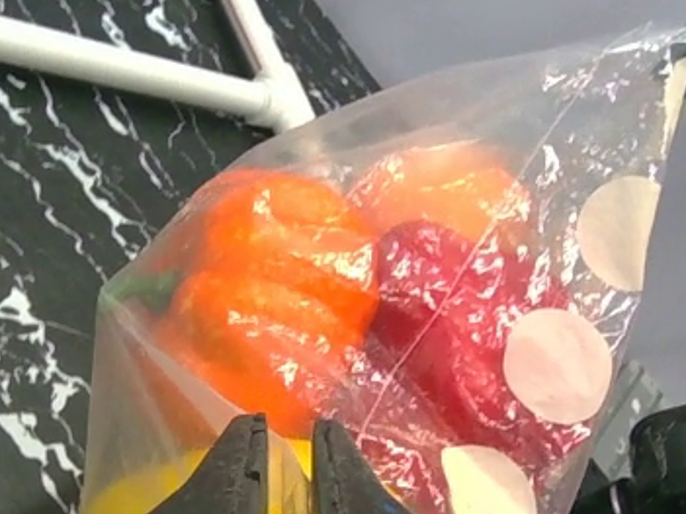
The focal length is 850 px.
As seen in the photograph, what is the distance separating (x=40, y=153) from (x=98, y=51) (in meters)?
0.084

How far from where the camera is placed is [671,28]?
244mm

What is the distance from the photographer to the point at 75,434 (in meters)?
0.394

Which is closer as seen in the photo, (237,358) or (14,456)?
(237,358)

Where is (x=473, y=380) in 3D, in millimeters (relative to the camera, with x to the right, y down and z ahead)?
(31, 29, 200)

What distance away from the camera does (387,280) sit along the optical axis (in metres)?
0.206

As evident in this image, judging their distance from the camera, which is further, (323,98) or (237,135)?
(323,98)

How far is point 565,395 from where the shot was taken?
0.204 m

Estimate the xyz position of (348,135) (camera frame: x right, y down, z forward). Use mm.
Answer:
(1, -33, 237)

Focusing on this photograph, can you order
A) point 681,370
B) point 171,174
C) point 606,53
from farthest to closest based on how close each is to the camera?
point 681,370
point 171,174
point 606,53

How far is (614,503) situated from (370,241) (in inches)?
15.98

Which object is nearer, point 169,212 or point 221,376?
point 221,376

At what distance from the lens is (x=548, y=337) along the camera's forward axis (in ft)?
0.682

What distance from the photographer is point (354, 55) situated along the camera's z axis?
835 mm

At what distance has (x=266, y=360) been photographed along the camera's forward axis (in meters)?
0.193

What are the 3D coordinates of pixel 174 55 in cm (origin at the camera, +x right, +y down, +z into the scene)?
(-12.5, -14.8, 63.6)

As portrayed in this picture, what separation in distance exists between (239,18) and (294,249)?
521mm

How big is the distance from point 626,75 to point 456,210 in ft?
0.206

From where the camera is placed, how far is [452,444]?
195mm

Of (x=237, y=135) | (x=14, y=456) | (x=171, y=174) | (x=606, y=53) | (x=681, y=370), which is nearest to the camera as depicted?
(x=606, y=53)

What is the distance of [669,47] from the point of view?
239 mm

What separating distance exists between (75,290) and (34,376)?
0.062 metres

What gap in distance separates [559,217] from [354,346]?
64 millimetres
